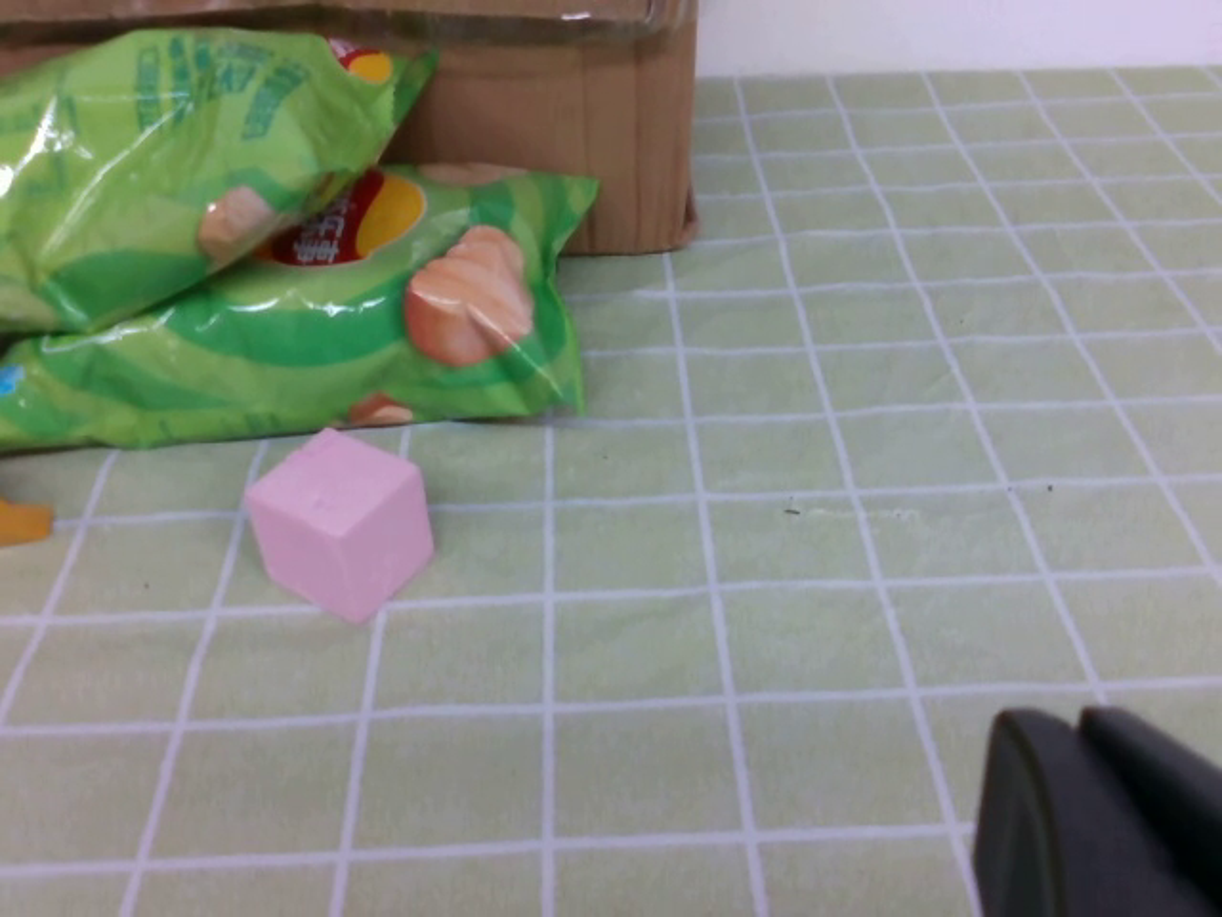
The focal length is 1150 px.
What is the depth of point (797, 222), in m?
0.496
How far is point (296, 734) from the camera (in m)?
0.300
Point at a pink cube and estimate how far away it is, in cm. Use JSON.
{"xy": [340, 522], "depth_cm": 30.8}
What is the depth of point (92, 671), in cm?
31.7
